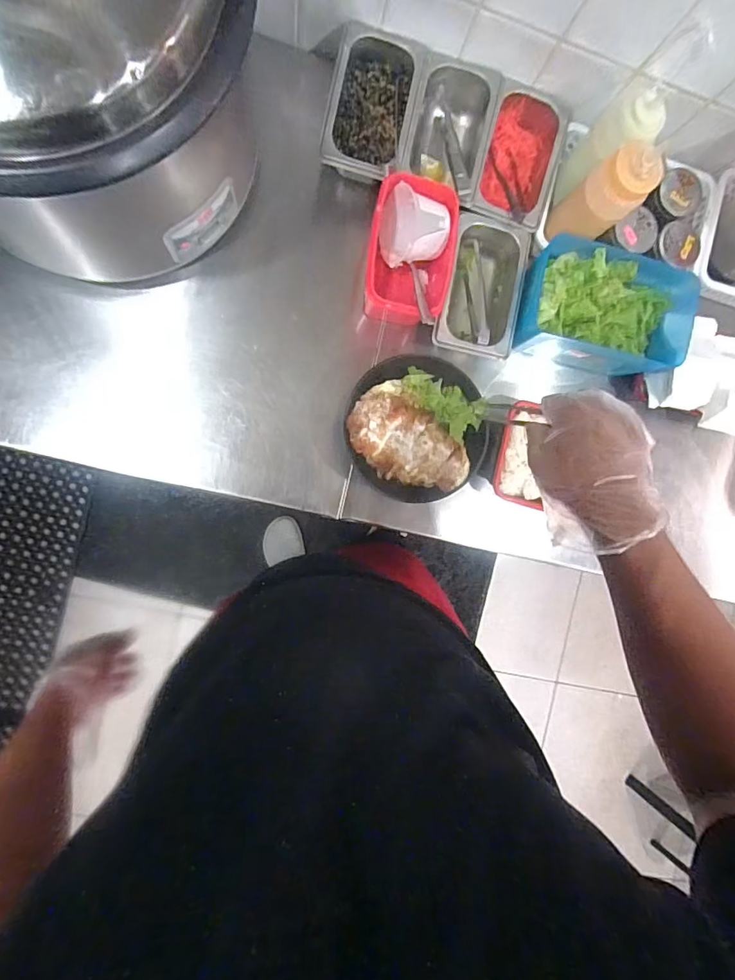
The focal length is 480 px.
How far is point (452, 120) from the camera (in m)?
0.596
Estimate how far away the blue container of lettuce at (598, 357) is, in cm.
66.4
